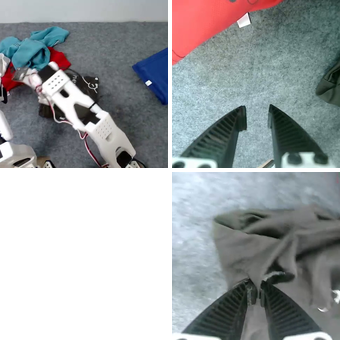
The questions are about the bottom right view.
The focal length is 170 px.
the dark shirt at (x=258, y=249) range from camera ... 140 mm
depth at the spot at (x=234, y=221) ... 145 mm
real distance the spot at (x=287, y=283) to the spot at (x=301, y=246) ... 36 mm
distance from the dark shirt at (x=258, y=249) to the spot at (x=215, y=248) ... 49 mm
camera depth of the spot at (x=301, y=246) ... 136 mm
